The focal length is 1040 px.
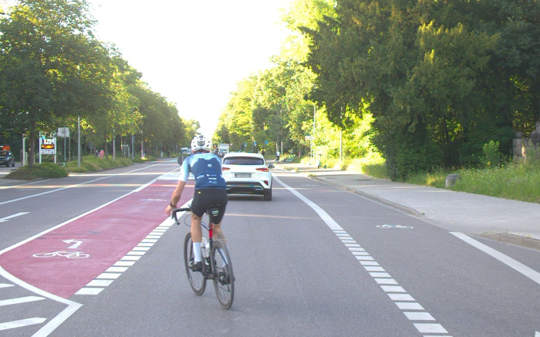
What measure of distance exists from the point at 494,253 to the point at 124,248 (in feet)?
19.4

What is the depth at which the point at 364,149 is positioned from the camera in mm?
77405

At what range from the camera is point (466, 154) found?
173 ft

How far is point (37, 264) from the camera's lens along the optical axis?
13.6 m

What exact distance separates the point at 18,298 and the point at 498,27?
39307mm

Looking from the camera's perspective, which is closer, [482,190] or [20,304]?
[20,304]

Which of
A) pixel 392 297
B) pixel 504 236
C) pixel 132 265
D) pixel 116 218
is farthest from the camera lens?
pixel 116 218

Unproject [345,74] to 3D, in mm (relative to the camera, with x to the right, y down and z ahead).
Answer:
(3439, -4272, 47603)

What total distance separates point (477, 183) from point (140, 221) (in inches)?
746

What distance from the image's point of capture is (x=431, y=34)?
4398cm

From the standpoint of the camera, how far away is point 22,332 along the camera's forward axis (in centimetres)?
879

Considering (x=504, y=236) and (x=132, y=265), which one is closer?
(x=132, y=265)

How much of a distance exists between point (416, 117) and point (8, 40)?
26844 millimetres

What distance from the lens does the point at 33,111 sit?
197ft

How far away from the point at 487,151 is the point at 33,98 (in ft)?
85.5

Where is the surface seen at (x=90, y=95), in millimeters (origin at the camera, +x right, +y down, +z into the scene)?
(-10566, -4256, 61183)

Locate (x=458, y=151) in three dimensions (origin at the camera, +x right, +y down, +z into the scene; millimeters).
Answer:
(9524, -852, 52572)

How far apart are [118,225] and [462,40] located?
2757 centimetres

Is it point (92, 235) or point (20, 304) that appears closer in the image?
point (20, 304)

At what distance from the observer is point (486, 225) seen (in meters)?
22.7

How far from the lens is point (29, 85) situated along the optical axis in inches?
2430

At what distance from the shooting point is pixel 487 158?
155 feet

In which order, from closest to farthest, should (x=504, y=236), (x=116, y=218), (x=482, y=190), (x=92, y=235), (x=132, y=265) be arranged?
(x=132, y=265) < (x=92, y=235) < (x=504, y=236) < (x=116, y=218) < (x=482, y=190)
